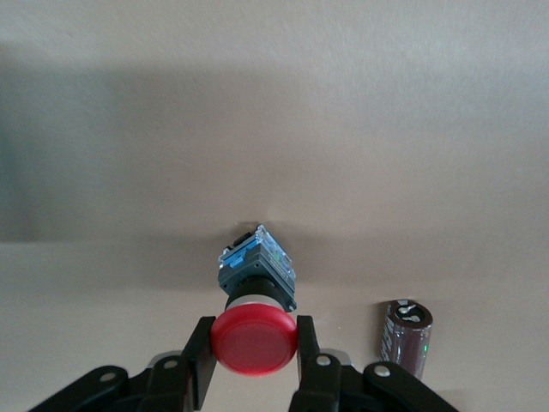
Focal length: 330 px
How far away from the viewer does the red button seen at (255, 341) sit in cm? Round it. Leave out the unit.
14
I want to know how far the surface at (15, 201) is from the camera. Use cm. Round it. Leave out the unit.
19
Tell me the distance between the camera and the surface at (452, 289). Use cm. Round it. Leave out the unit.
23
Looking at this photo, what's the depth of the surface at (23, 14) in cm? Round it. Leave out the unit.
16
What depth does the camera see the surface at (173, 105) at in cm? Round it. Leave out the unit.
18
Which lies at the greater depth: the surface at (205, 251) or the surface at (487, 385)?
surface at (487, 385)
